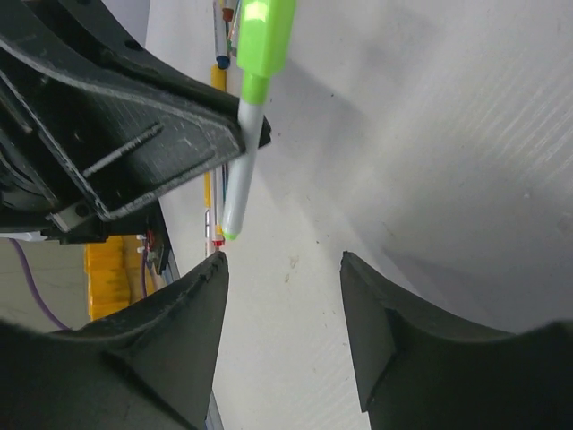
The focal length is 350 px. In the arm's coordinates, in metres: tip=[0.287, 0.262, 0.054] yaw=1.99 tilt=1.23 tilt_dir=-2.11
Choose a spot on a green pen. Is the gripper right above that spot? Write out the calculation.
Green pen: pixel (265, 18)
Spot straight below the gripper: (350, 254)
Error right in the picture ≈ 0.040 m (measured in the arm's xy plane; from this camera angle, the point appears left of the landing spot)
Error up in the picture ≈ 0.075 m
Picture right, in the arm's axes = (cos(yaw), sin(yaw)) = (cos(1.99), sin(1.99)) = (-0.407, 0.913)
Picture up, in the arm's axes = (-sin(yaw), cos(yaw)) = (-0.913, -0.407)
Move = error right × picture right + error up × picture up = 0.040 × (-0.407, 0.913) + 0.075 × (-0.913, -0.407) = (-0.085, 0.006) m
Target = tip + move = (0.287, 0.262) + (-0.085, 0.006) = (0.202, 0.268) m
Length of the move = √((-0.085)² + 0.006²) = 0.085 m
Lined up (within 0.02 m)? 0.085 ≥ 0.02, so no
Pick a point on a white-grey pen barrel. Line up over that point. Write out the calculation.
White-grey pen barrel: pixel (252, 114)
Spot straight below the gripper: (350, 254)
Error right in the picture ≈ 0.020 m (measured in the arm's xy plane; from this camera angle, the point appears left of the landing spot)
Error up in the picture ≈ 0.054 m
Picture right, in the arm's axes = (cos(yaw), sin(yaw)) = (cos(1.99), sin(1.99)) = (-0.407, 0.913)
Picture up, in the arm's axes = (-sin(yaw), cos(yaw)) = (-0.913, -0.407)
Move = error right × picture right + error up × picture up = 0.020 × (-0.407, 0.913) + 0.054 × (-0.913, -0.407) = (-0.057, -0.004) m
Target = tip + move = (0.287, 0.262) + (-0.057, -0.004) = (0.230, 0.258) m
Length of the move = √((-0.057)² + (-0.004)²) = 0.057 m
Already lined up (within 0.02 m)? 0.057 ≥ 0.02, so no
